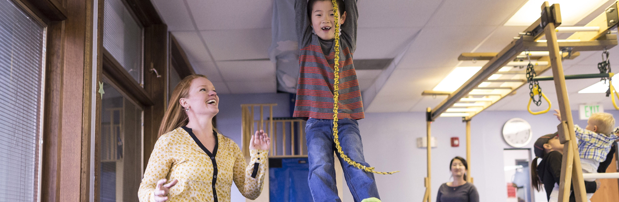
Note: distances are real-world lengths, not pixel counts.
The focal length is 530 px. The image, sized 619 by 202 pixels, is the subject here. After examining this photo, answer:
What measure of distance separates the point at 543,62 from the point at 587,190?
3.85 ft

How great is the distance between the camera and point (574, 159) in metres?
3.01

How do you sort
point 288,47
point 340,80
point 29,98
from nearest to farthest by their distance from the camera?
1. point 29,98
2. point 340,80
3. point 288,47

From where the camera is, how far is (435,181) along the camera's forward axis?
8.37 m

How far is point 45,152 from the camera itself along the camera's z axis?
2.39 metres

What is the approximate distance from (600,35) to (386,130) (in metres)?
5.19

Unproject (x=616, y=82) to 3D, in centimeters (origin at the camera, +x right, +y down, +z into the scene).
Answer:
(382, -23, 682)

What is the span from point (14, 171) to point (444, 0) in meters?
3.08

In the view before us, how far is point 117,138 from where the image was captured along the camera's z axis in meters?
3.52

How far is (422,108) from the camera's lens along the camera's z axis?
834 centimetres

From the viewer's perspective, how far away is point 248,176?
8.04ft

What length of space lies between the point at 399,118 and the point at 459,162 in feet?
10.4

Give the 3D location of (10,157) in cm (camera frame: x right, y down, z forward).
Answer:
(-121, 23, 211)

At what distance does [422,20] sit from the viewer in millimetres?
4440

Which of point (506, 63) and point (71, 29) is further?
point (506, 63)

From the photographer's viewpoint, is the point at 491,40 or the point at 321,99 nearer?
the point at 321,99

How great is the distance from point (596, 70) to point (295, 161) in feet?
12.4

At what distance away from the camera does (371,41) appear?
16.6 ft

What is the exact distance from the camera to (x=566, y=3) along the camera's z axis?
411 centimetres

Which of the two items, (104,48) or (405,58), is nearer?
(104,48)

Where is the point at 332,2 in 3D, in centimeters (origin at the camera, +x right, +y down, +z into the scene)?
(12, -51, 278)

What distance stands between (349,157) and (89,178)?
48.7 inches

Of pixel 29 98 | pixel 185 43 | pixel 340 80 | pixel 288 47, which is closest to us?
pixel 29 98
